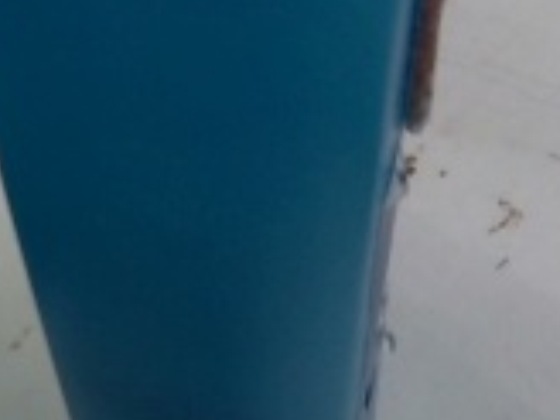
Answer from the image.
From where the picture was taken, the point at (428, 408) is about 16.1 cm away.
The bottle at pixel (203, 172) lies at roughly 6.1 cm from the camera.
The camera sees the point at (291, 418) at a depth of 8.4 cm.
